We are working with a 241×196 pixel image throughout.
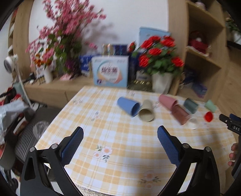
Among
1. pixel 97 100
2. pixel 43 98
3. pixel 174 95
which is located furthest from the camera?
pixel 43 98

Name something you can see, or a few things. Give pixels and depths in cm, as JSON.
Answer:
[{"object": "blue cup", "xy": [128, 106], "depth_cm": 41.1}]

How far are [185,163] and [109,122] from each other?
0.368m

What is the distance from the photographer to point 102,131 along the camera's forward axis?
35.7cm

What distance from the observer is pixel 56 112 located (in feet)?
1.995

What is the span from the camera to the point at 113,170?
0.230 metres

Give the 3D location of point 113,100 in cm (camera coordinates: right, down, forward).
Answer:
(-3.5, 0.1, 53.6)

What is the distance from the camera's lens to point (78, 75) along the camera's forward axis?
3.052 ft

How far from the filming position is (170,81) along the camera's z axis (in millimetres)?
557

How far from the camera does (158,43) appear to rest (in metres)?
0.416

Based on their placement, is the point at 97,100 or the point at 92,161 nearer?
the point at 92,161

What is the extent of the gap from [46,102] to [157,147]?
3.894 ft

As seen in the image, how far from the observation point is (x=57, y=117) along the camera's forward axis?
401 millimetres

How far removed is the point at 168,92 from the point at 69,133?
2.293 feet

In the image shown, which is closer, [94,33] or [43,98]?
[94,33]

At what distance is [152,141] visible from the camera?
0.319 metres

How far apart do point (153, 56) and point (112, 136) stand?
0.453 m

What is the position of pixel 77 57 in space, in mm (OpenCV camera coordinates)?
(-451, -446, 833)
